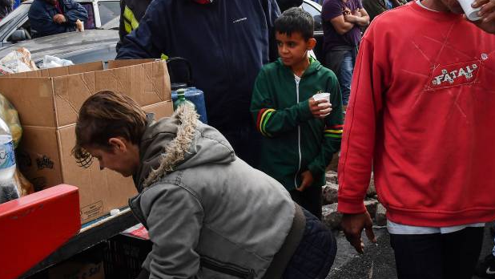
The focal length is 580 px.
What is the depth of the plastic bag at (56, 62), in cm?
344.5
